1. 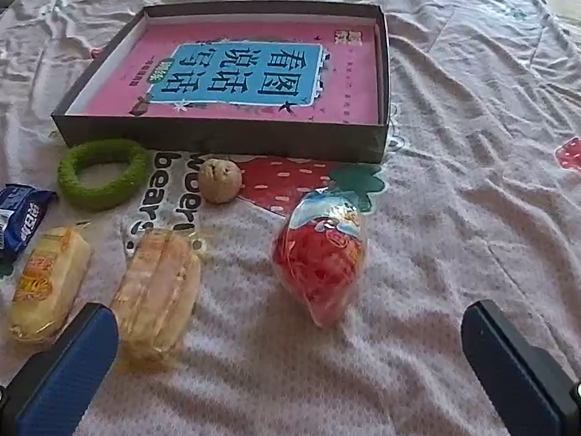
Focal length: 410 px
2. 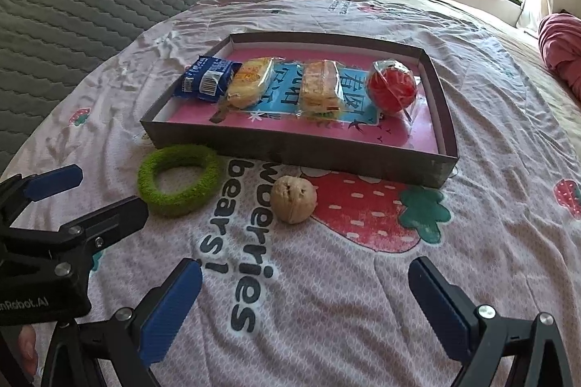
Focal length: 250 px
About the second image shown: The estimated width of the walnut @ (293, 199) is 3.2 cm.
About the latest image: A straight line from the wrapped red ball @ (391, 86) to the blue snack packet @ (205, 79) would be 20.2 cm long.
